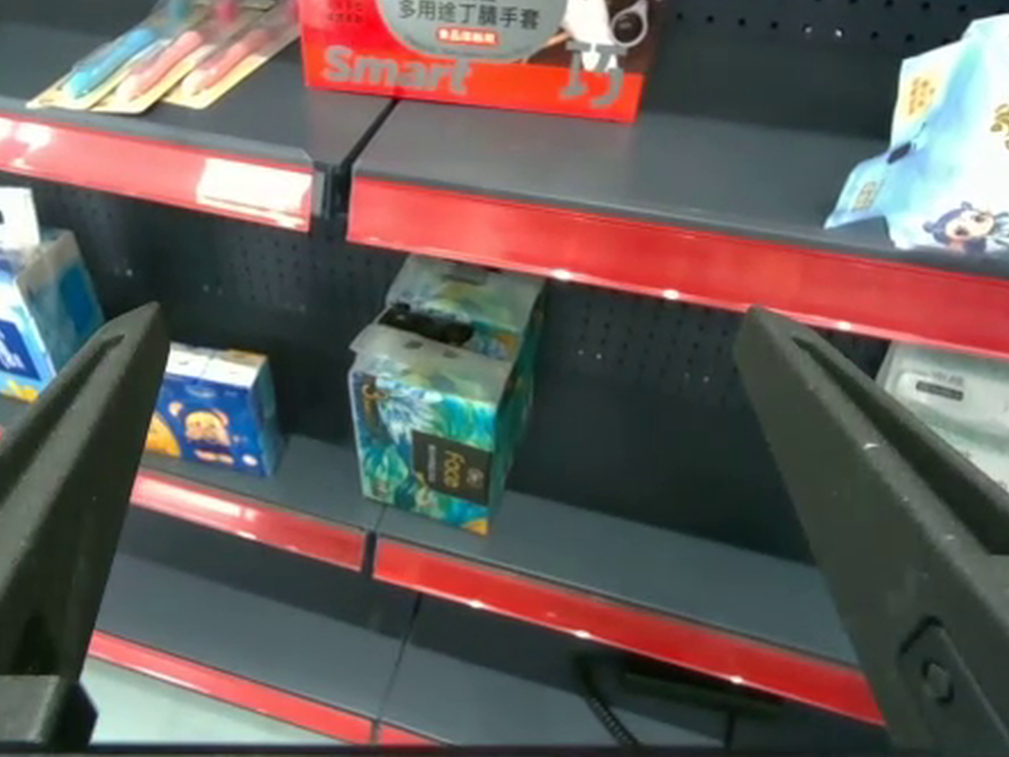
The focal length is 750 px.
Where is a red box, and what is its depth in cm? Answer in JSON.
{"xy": [504, 23], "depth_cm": 46.9}
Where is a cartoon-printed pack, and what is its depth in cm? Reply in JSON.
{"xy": [998, 177], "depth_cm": 34.5}
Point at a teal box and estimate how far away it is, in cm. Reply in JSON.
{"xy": [10, 293], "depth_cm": 69.1}
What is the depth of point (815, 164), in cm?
45.4
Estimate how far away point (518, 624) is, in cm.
99.5
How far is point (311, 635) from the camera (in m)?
0.962
